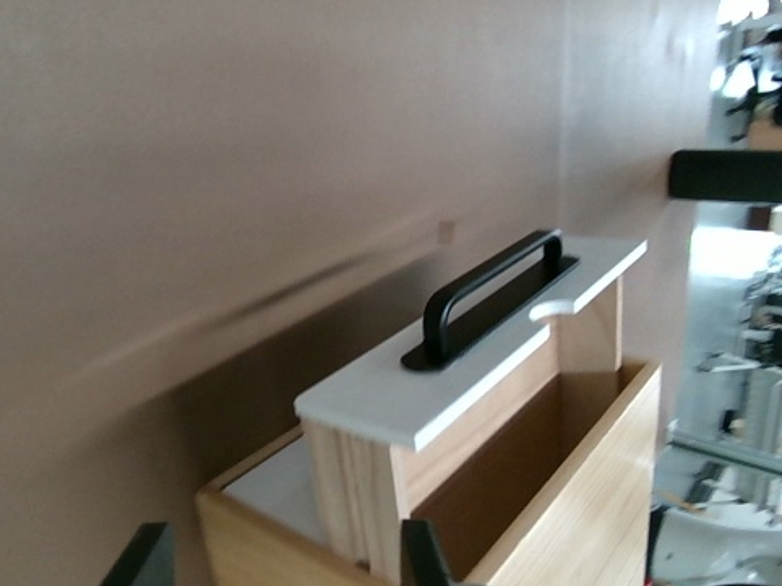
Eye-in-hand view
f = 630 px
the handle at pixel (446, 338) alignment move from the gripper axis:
right by 7.6 centimeters / up by 3.1 centimeters
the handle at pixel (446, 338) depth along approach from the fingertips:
19.1 centimeters
